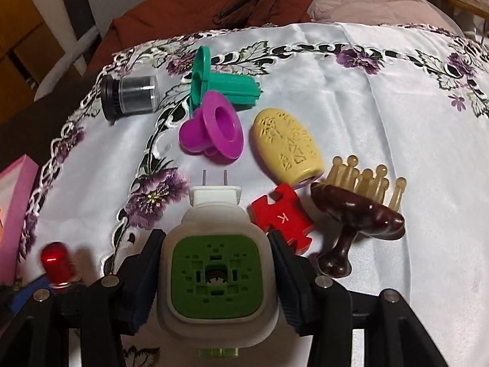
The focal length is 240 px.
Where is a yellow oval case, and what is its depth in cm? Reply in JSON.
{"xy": [286, 147], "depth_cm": 16.7}
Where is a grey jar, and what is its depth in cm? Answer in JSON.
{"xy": [130, 96], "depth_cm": 25.7}
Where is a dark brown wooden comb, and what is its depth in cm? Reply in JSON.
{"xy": [358, 210], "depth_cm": 10.0}
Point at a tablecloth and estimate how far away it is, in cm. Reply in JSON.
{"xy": [397, 115], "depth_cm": 18.5}
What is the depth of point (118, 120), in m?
0.284
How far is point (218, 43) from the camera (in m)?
0.330
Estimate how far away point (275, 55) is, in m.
0.281
